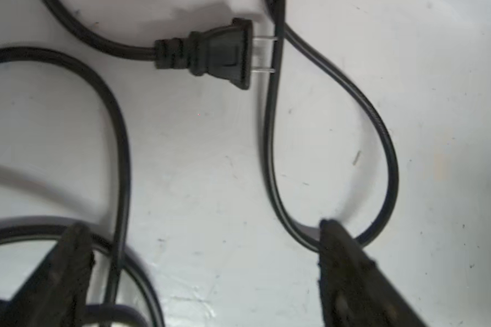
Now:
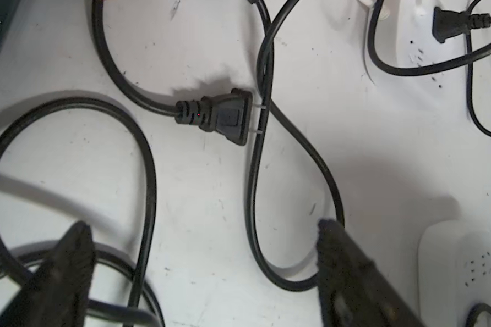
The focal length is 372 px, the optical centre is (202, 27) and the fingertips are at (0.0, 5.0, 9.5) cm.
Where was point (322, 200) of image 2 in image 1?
[369, 148]
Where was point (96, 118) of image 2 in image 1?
[44, 71]
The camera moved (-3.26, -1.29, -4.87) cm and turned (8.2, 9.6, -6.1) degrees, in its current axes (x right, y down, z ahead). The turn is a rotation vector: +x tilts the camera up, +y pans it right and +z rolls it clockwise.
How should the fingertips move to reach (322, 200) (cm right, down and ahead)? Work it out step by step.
Same point in image 1: (369, 148)
Lens distortion: small
With the camera's turn undone = (369, 148) rotated by (-8.2, -9.6, 6.1) degrees = (290, 215)
Parallax in x = 290 − 322 = -32 px
Pixels from centre = 290 − 202 = 88 px
Depth = (focal length × move right − pixels from centre × move ahead) / parallax = (372 × (-3.26) − 88 × (-4.87)) / (-32) = (-1212.72 − (-428.56)) / (-32) = -784.16 / (-32) = 24.5 cm
Right of the camera ≈ 7.9 cm
Down from the camera ≈ 10.7 cm
From the fingertips = (right, down, depth) − fingertips = (7.9, 10.7, 24.5) − (0.0, 5.0, 9.5) = (7.9, 5.7, 15.0) cm
Between the fingers? no
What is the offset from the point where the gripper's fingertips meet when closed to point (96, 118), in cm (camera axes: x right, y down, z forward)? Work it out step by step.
Same point in image 1: (44, 71)
Lens distortion: small
With the camera's turn undone = (44, 71) rotated by (-8.2, -9.6, 6.1) degrees = (-49, 110)
Parallax in x = -49 − 96 = -145 px
Pixels from centre = -49 − 202 = -251 px
Depth = (focal length × move right − pixels from centre × move ahead) / parallax = (372 × (-3.26) − (-251) × (-4.87)) / (-145) = (-1212.72 − 1222.37) / (-145) = -2435.09 / (-145) = 16.8 cm
Right of the camera ≈ -4.8 cm
Down from the camera ≈ 3.8 cm
From the fingertips = (right, down, depth) − fingertips = (-4.8, 3.8, 16.8) − (0.0, 5.0, 9.5) = (-4.8, -1.2, 7.3) cm
Between the fingers? no
